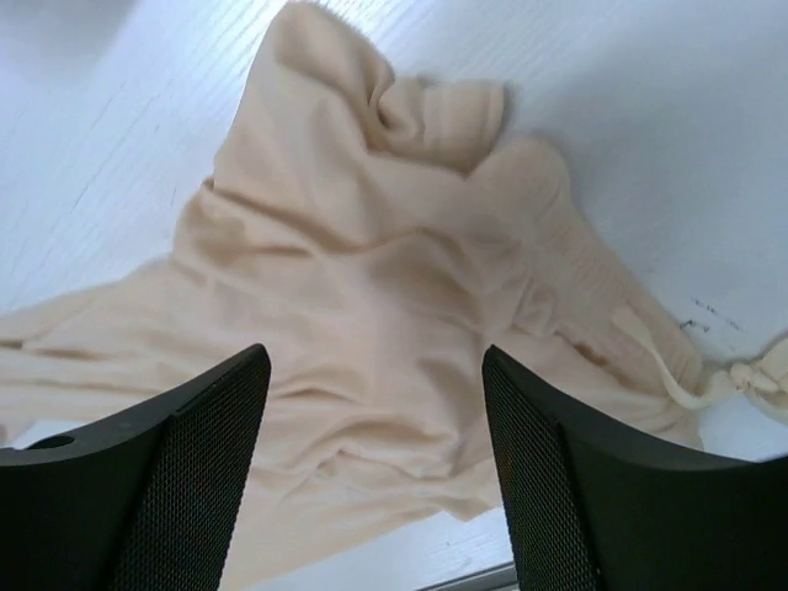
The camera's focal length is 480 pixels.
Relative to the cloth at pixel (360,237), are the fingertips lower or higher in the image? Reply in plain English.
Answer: The fingertips are lower in the image.
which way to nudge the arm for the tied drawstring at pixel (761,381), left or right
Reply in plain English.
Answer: Aligning the TCP with the tied drawstring at pixel (761,381) requires a shift to the right.
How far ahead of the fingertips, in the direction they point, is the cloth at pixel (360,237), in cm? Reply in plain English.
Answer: The approach depth from the fingertips to the cloth at pixel (360,237) is about 10cm.
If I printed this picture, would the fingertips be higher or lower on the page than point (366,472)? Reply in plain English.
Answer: In the picture, the fingertips appear higher than point (366,472).
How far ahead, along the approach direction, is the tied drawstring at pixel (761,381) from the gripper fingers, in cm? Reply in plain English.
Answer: Looking down the gripper's axis, the fingertips are behind the tied drawstring at pixel (761,381) by 4cm.
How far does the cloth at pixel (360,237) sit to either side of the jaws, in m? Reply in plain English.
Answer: Centering the tool tip on the cloth at pixel (360,237) calls for a sideways translation of 0.01m to the left.
